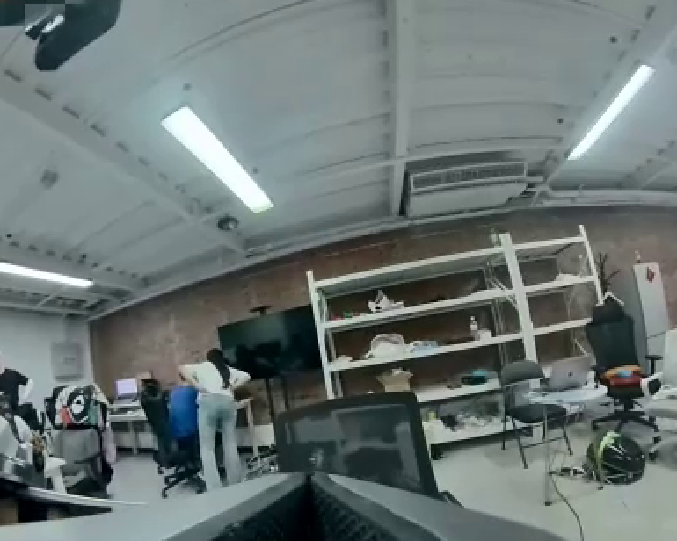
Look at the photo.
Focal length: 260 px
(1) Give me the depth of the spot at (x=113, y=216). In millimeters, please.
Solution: 2424 mm from the camera.
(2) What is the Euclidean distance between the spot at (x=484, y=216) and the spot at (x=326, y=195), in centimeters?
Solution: It's about 208.6 cm.
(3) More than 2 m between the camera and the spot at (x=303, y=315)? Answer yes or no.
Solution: yes
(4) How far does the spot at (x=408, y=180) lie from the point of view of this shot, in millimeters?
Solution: 2916 mm.
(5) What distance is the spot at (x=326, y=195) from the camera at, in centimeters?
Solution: 328.9 cm.
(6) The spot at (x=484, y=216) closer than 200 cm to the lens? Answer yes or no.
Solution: no
